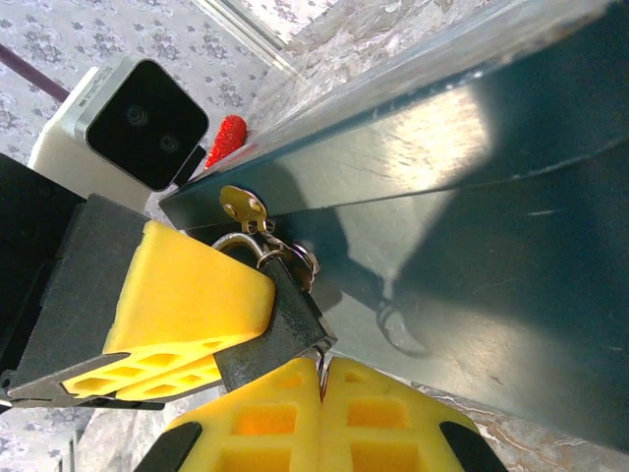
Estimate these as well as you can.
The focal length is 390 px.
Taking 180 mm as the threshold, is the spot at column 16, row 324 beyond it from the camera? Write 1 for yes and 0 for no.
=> 0
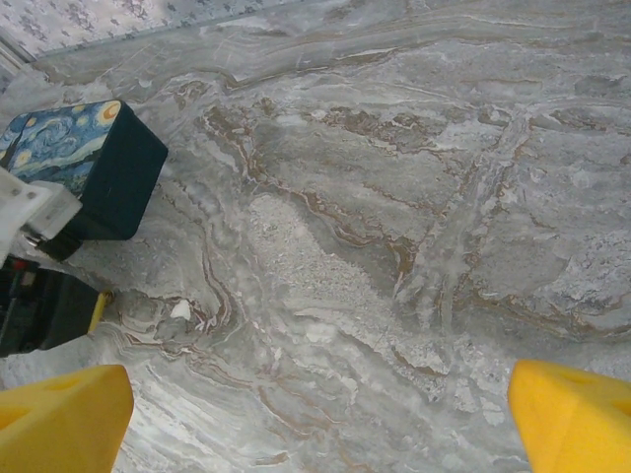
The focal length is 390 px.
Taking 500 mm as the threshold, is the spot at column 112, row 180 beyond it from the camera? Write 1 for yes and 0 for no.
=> 0
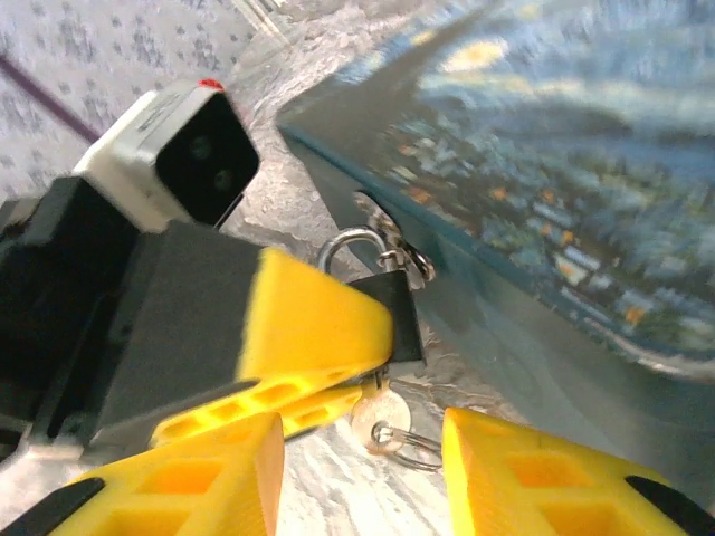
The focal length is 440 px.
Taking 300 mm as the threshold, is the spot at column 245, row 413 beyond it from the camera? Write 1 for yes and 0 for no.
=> 0
